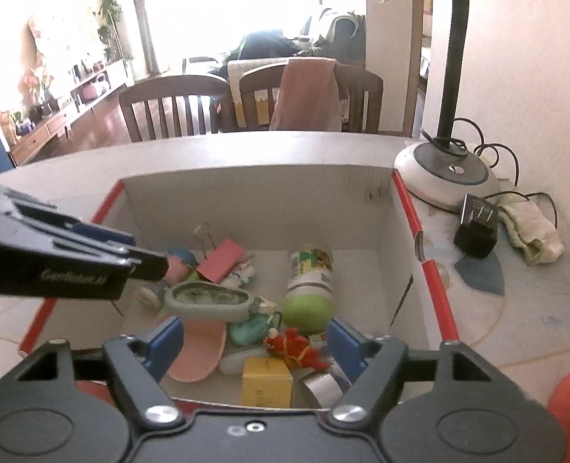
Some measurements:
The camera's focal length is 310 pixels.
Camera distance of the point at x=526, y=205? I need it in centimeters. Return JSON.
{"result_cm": 39}
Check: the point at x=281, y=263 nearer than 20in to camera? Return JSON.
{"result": true}
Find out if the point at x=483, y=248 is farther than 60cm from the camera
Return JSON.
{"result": false}
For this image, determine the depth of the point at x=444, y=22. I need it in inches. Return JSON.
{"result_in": 27}
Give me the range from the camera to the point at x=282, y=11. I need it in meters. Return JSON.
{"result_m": 3.70}
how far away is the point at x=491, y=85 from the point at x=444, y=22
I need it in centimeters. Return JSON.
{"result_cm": 30}
